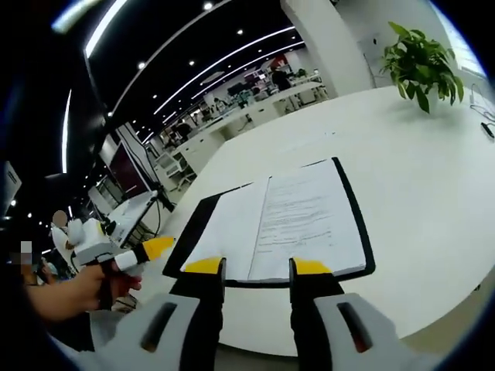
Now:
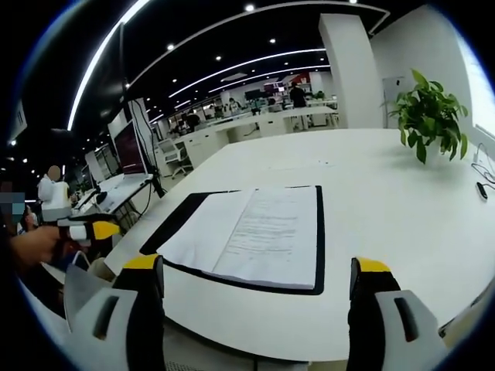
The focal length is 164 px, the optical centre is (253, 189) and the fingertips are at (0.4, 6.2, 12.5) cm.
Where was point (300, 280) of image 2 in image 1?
[349, 263]
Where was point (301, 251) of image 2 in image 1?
[340, 231]
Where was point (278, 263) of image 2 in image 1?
[319, 250]
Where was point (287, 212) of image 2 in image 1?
[311, 192]
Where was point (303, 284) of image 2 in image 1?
[354, 267]
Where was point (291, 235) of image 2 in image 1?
[324, 216]
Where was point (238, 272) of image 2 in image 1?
[278, 272]
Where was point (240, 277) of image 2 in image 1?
[281, 276]
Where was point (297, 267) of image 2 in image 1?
[342, 250]
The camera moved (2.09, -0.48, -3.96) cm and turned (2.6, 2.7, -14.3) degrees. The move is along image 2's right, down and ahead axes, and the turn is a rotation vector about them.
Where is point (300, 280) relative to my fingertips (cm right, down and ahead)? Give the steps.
Same point in image 1: (349, 263)
Lens distortion: too large to triangulate
Depth: about 22.0 cm
Right of the camera: about 7.2 cm
Down from the camera: about 14.3 cm
From the fingertips = (right, down, depth) - fingertips = (7.2, 14.3, 22.0) - (0.4, 6.2, 12.5) = (6.8, 8.1, 9.5) cm
Would closing now pinch that exact spot? no
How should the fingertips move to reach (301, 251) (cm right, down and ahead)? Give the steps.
Same point in image 1: (340, 231)
Lens distortion: too large to triangulate
Depth: about 27.0 cm
Right of the camera: about 8.5 cm
Down from the camera: about 11.2 cm
From the fingertips = (right, down, depth) - fingertips = (8.5, 11.2, 27.0) - (0.4, 6.2, 12.5) = (8.1, 5.0, 14.5) cm
Would closing now pinch that exact spot? no
